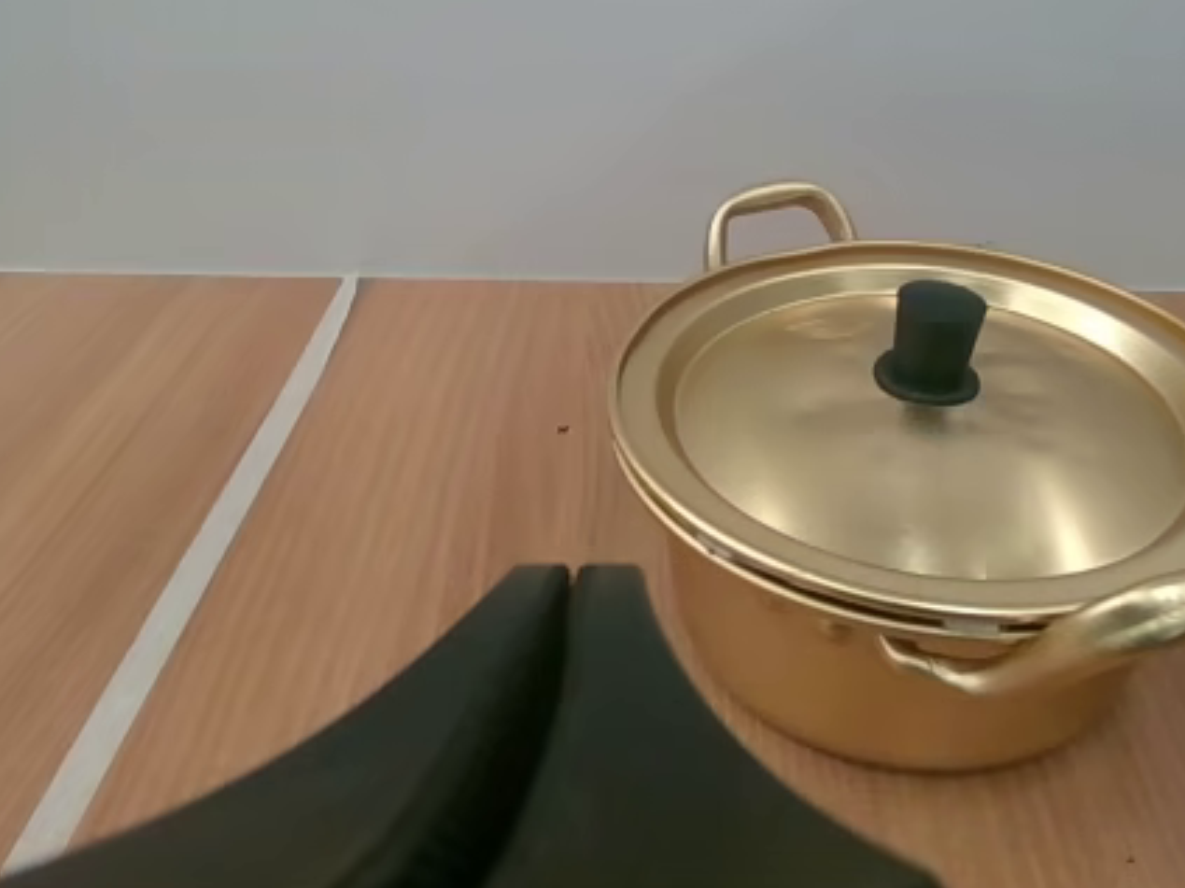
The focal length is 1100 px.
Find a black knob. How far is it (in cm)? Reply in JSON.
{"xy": [925, 371], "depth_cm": 27.3}
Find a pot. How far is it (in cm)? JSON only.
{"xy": [956, 483], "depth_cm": 25.2}
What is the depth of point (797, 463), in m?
0.263
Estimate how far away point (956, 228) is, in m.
0.483
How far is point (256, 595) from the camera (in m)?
0.319
